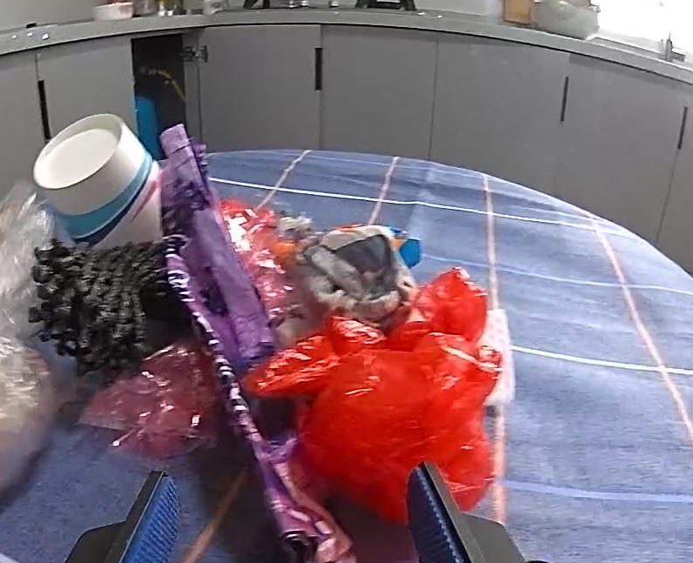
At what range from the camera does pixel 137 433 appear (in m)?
0.179

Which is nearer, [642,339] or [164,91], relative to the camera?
[642,339]

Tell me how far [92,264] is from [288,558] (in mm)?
132

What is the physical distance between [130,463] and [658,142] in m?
1.872

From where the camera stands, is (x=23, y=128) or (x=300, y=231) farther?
(x=23, y=128)

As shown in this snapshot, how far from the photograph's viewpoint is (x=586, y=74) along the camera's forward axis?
1531 mm

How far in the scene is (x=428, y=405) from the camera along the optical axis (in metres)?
0.136

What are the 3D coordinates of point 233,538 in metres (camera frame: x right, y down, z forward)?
(-0.033, 0.077, 0.147)

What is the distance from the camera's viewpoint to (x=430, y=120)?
1739mm

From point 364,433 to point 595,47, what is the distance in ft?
5.776

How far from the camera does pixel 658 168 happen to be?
5.234 ft

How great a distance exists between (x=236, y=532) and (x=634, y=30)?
242.9 centimetres

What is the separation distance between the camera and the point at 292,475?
0.141 m

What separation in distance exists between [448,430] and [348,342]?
46 millimetres

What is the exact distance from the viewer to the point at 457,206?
432 mm

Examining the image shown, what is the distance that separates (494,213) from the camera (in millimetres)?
422

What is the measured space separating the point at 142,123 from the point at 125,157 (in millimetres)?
1654

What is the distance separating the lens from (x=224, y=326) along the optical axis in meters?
0.194

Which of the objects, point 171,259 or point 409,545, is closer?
point 409,545

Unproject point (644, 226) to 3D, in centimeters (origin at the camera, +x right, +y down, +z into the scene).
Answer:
(106.3, -22.0, 170.1)

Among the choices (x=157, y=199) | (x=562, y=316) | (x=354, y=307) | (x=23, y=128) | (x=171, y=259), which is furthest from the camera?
(x=23, y=128)

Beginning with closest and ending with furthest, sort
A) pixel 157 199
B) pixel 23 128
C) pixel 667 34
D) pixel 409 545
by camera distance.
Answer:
pixel 409 545 < pixel 157 199 < pixel 23 128 < pixel 667 34

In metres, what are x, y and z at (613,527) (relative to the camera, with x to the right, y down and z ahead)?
(0.095, 0.081, 0.155)
